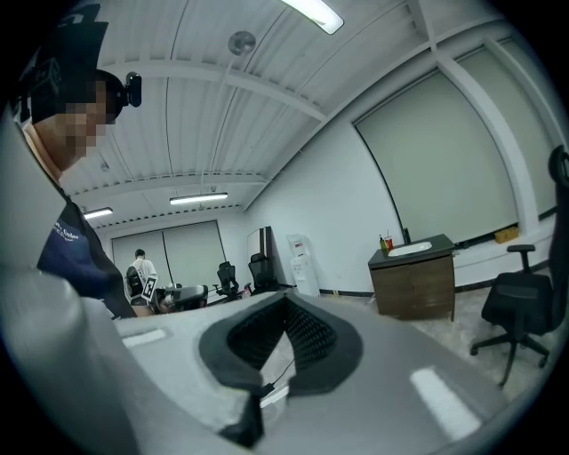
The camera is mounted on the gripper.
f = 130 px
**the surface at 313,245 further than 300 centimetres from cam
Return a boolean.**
false

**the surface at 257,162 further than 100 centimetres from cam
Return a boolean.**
true

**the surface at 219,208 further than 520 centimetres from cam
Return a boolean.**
false

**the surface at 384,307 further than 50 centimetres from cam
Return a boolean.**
true

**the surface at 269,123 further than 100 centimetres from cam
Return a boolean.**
true

